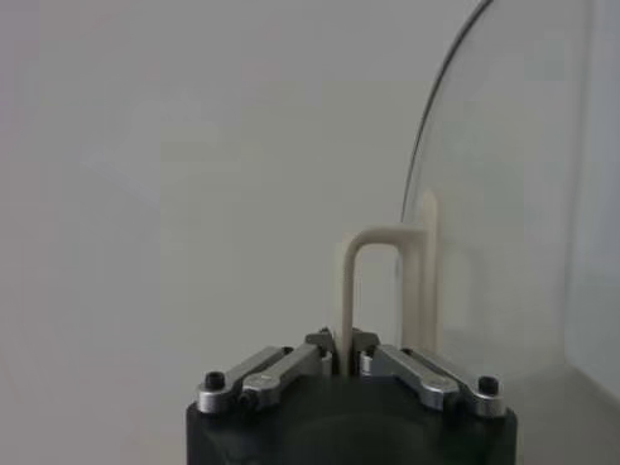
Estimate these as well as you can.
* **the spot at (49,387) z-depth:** 23 inches
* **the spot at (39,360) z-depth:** 23 inches
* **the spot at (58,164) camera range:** 22 inches
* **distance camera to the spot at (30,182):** 22 inches
